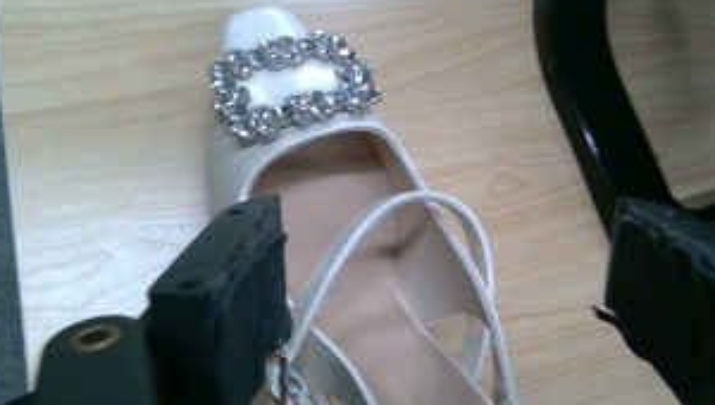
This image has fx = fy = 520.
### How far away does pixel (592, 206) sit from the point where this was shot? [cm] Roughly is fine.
25 cm.

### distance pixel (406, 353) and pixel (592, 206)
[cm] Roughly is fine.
12 cm.

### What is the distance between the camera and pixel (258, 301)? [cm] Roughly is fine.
9 cm.

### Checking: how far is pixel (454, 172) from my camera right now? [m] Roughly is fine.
0.24 m.

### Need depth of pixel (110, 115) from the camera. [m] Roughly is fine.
0.21 m.

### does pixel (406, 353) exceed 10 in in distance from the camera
Nope.

